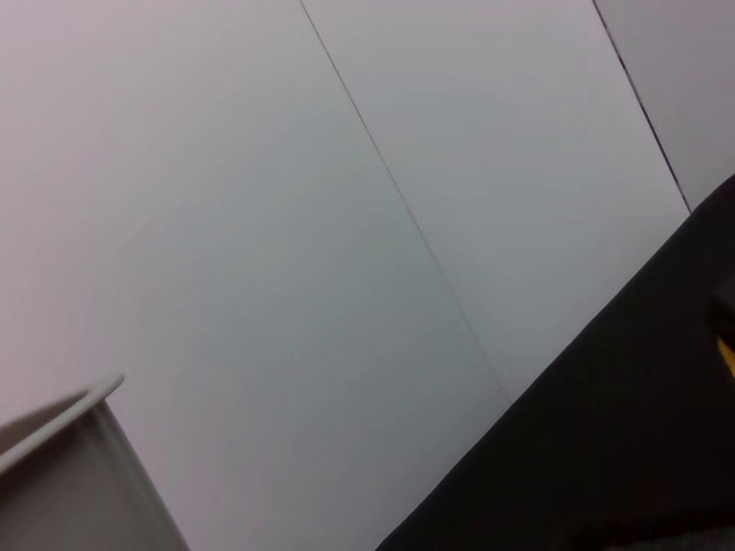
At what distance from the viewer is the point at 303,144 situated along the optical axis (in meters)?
0.492

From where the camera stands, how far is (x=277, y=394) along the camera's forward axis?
443 millimetres

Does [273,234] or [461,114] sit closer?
[273,234]

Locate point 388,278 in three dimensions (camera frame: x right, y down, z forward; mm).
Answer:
(21, 0, 506)

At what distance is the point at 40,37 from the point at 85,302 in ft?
0.518

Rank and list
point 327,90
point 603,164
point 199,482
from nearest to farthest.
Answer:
point 199,482 → point 327,90 → point 603,164

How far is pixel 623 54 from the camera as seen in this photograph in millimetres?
684

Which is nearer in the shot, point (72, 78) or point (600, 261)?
point (72, 78)

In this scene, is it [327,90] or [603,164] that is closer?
[327,90]

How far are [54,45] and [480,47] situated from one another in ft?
1.145

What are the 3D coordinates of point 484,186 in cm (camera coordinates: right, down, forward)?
(10.2, -7.6, 57.5)

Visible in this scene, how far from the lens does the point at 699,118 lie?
67.5cm

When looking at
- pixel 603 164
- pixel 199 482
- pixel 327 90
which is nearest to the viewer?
pixel 199 482

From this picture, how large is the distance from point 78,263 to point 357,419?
0.661 feet

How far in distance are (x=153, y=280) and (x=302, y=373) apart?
112mm

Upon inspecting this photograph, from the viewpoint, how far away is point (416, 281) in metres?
0.518

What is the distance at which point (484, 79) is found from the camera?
602 mm

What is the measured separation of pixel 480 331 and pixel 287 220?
0.580 ft

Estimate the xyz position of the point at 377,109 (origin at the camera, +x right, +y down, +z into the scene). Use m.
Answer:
(0.013, -0.130, 0.535)

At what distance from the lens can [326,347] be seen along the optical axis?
0.468 meters

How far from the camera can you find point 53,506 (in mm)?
168

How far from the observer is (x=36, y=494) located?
16.6cm

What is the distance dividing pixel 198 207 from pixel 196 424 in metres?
0.134
